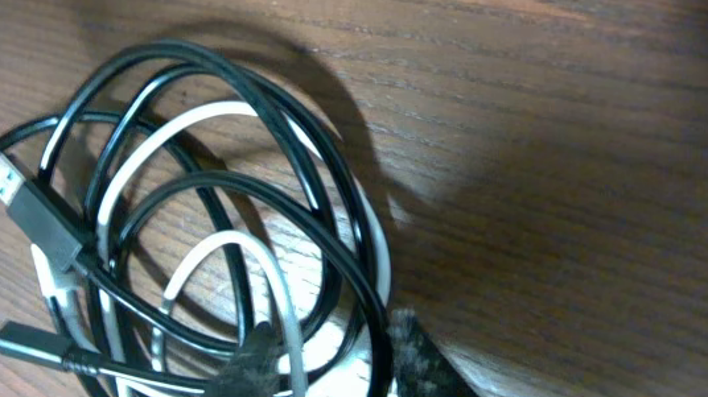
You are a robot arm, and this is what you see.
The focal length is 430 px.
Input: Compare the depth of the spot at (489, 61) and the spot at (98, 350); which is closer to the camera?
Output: Looks like the spot at (489, 61).
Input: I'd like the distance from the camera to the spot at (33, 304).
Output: About 0.146 meters.
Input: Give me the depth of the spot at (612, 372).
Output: Somewhere near 0.094 meters.
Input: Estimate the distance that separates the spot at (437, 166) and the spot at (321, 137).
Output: Looks like 0.028 meters.
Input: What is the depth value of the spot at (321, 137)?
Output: Looks like 0.103 meters.
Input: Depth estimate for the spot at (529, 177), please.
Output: Around 0.096 meters.
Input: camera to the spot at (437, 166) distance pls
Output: 0.102 meters or so.
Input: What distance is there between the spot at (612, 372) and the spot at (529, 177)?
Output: About 0.045 meters.
